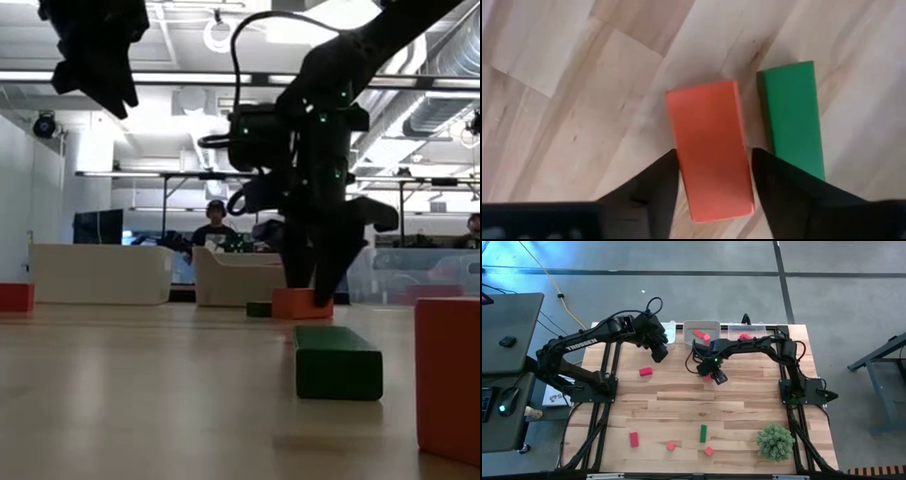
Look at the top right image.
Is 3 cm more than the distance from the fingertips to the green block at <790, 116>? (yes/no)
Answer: no
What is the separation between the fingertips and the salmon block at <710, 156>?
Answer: 20 mm
